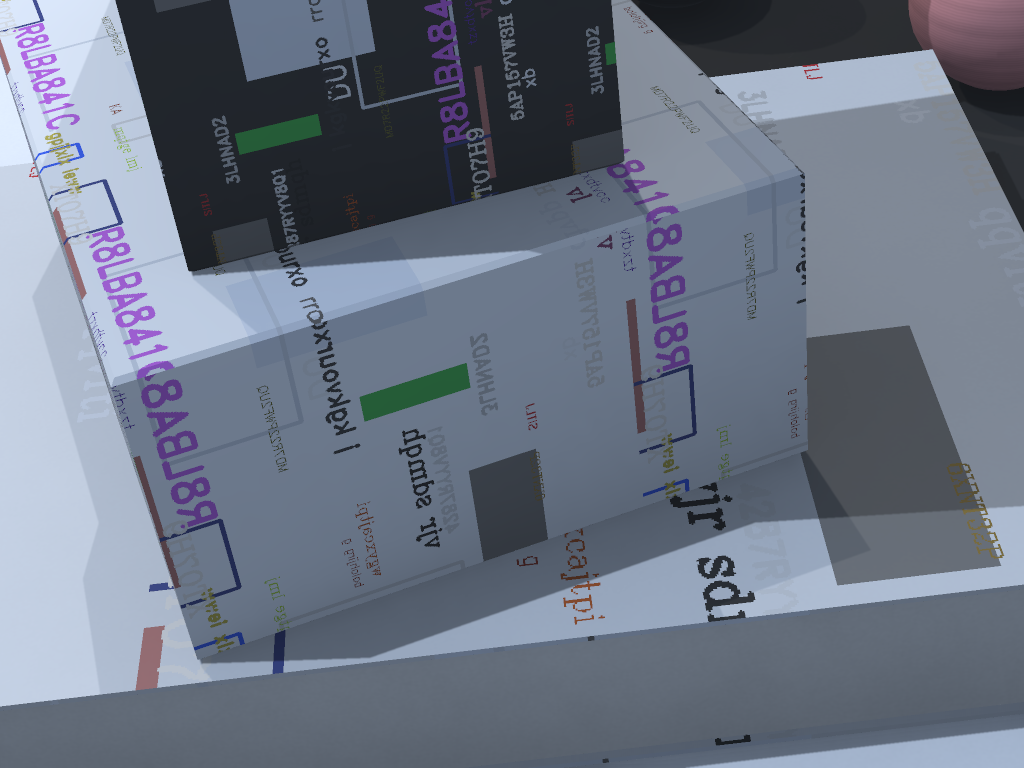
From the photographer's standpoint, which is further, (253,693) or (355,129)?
(253,693)

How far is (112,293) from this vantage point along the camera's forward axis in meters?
0.258

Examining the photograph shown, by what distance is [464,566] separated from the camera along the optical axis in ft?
0.931

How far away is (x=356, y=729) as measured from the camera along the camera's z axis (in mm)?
283

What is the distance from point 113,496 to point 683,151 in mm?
113

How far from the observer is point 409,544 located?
0.277 meters

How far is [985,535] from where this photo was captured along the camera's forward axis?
27.8 centimetres

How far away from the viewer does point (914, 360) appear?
0.313 meters

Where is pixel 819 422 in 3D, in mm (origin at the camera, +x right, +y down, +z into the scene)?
(51, 6, 303)

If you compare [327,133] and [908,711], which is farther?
[908,711]

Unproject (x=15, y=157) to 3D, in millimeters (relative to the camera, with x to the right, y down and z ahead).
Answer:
(-125, -57, 461)

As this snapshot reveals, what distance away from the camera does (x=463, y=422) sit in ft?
0.877

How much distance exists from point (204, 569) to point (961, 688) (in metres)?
0.118

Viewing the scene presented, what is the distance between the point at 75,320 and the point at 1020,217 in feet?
0.649

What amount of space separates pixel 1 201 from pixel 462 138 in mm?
163

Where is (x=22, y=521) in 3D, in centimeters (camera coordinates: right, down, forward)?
(-8.2, 2.3, 30.5)

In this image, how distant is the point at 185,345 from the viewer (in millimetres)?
246

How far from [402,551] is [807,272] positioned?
102 millimetres

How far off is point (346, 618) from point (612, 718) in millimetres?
44

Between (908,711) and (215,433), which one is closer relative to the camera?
(215,433)

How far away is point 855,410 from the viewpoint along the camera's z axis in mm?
304
